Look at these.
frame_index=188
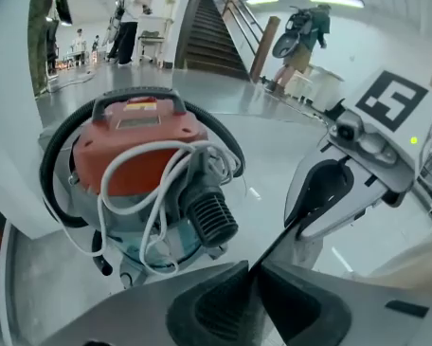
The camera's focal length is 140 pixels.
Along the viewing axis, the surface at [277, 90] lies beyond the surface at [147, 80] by 96.1cm.
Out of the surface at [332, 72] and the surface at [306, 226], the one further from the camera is the surface at [332, 72].
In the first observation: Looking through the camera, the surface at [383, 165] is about 7.2cm away.
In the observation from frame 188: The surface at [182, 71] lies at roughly 173.3cm from the camera.
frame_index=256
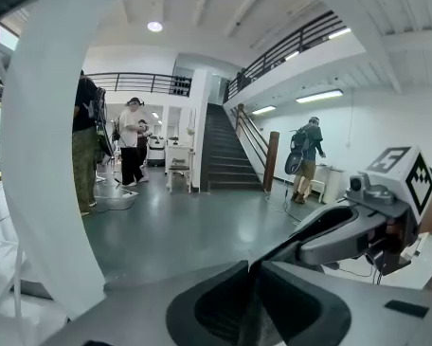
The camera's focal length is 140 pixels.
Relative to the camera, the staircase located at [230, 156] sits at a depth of 349.3cm.
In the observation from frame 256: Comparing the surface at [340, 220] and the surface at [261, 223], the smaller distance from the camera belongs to the surface at [340, 220].
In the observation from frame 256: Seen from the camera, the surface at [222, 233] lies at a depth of 125.9cm.
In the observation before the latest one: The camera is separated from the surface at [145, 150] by 14.3cm.
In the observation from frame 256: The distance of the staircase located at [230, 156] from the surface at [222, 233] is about 245.0cm.
